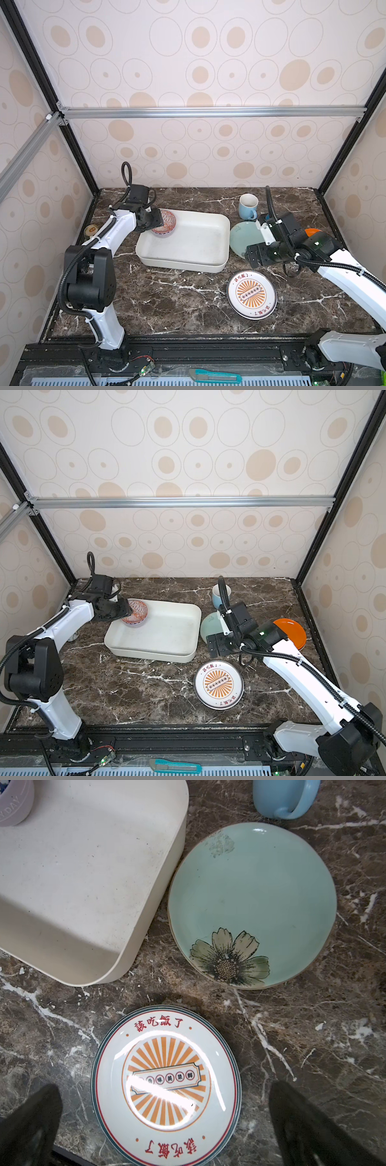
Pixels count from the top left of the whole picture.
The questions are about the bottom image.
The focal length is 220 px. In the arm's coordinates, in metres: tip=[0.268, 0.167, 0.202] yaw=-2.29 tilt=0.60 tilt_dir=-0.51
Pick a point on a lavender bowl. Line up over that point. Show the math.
Lavender bowl: pixel (4, 810)
Spot straight below the gripper: (183, 1032)
Gap right in the picture ≈ -0.236 m
Gap up in the picture ≈ 0.277 m
Picture right, in the arm's axes = (cos(yaw), sin(yaw)) = (cos(-2.29), sin(-2.29)) = (-0.659, -0.752)
Picture up, in the arm's axes = (-sin(yaw), cos(yaw)) = (0.752, -0.659)
Move = gap right × picture right + gap up × picture up = -0.236 × (-0.659, -0.752) + 0.277 × (0.752, -0.659) = (0.364, -0.005) m
Goal = tip + move = (0.268, 0.167) + (0.364, -0.005) = (0.632, 0.162) m
Length of the move = √(0.364² + (-0.005)²) = 0.364 m
Lined up to begin with (within 0.02 m)? 0.364 ≥ 0.02, so no
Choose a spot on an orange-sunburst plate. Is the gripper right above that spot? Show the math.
Orange-sunburst plate: pixel (166, 1084)
Spot straight below the gripper: (183, 1032)
Gap right in the picture ≈ -0.023 m
Gap up in the picture ≈ -0.059 m
Picture right, in the arm's axes = (cos(yaw), sin(yaw)) = (cos(-2.29), sin(-2.29)) = (-0.659, -0.752)
Picture up, in the arm's axes = (-sin(yaw), cos(yaw)) = (0.752, -0.659)
Move = gap right × picture right + gap up × picture up = -0.023 × (-0.659, -0.752) + (-0.059) × (0.752, -0.659) = (-0.029, 0.056) m
Goal = tip + move = (0.268, 0.167) + (-0.029, 0.056) = (0.239, 0.223) m
Length of the move = √((-0.029)² + 0.056²) = 0.063 m
Lined up (within 0.02 m)? 0.063 ≥ 0.02, so no
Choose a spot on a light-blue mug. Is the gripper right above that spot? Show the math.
Light-blue mug: pixel (282, 796)
Spot straight below the gripper: (183, 1032)
Gap right in the picture ≈ 0.118 m
Gap up in the picture ≈ 0.256 m
Picture right, in the arm's axes = (cos(yaw), sin(yaw)) = (cos(-2.29), sin(-2.29)) = (-0.659, -0.752)
Picture up, in the arm's axes = (-sin(yaw), cos(yaw)) = (0.752, -0.659)
Move = gap right × picture right + gap up × picture up = 0.118 × (-0.659, -0.752) + 0.256 × (0.752, -0.659) = (0.115, -0.257) m
Goal = tip + move = (0.268, 0.167) + (0.115, -0.257) = (0.383, -0.090) m
Length of the move = √(0.115² + (-0.257)²) = 0.282 m
Lined up (within 0.02 m)? 0.282 ≥ 0.02, so no
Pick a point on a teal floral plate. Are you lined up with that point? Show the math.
Teal floral plate: pixel (251, 903)
Spot straight below the gripper: (183, 1032)
Gap right in the picture ≈ 0.090 m
Gap up in the picture ≈ 0.154 m
Picture right, in the arm's axes = (cos(yaw), sin(yaw)) = (cos(-2.29), sin(-2.29)) = (-0.659, -0.752)
Picture up, in the arm's axes = (-sin(yaw), cos(yaw)) = (0.752, -0.659)
Move = gap right × picture right + gap up × picture up = 0.090 × (-0.659, -0.752) + 0.154 × (0.752, -0.659) = (0.056, -0.169) m
Goal = tip + move = (0.268, 0.167) + (0.056, -0.169) = (0.324, -0.002) m
Length of the move = √(0.056² + (-0.169)²) = 0.178 m
Lined up (within 0.02 m)? 0.178 ≥ 0.02, so no
